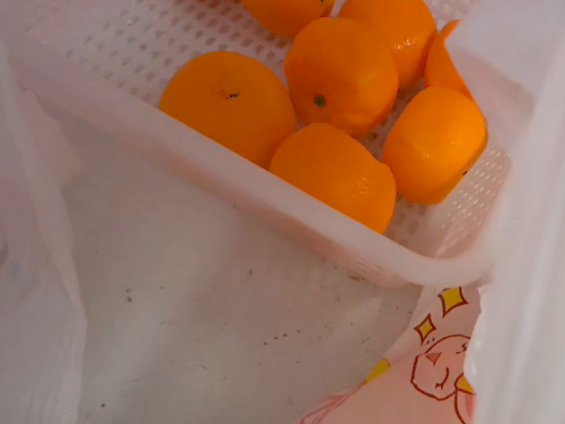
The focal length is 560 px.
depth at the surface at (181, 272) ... 0.37 metres
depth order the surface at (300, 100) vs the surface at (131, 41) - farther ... the surface at (131, 41)
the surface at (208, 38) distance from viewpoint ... 0.45 metres
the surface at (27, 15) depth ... 0.43 metres
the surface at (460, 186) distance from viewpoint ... 0.37 metres
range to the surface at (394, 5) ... 0.40 metres
